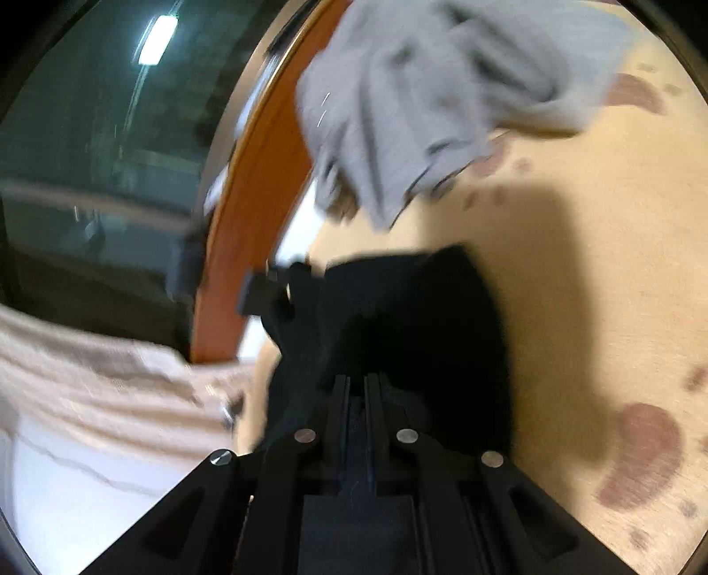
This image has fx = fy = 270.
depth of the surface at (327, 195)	209mm
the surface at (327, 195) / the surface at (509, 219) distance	146mm
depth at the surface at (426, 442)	76mm
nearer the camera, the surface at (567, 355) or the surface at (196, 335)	the surface at (567, 355)
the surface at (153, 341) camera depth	643mm
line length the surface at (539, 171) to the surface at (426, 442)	132mm
